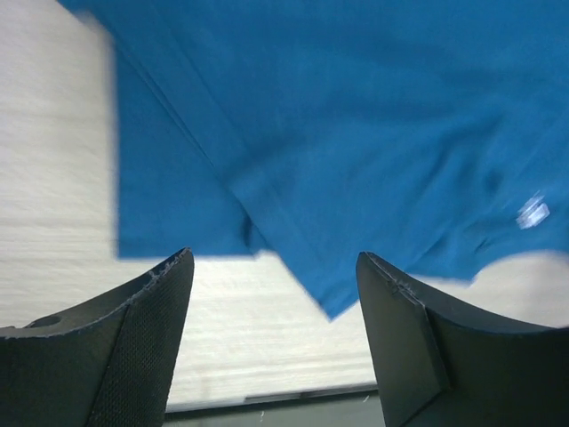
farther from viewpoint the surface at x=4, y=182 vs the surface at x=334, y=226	The surface at x=334, y=226
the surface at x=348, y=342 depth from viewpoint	0.314 m
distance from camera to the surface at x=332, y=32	0.220 m
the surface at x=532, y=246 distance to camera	0.330 m
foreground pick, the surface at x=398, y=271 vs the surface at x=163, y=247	The surface at x=398, y=271
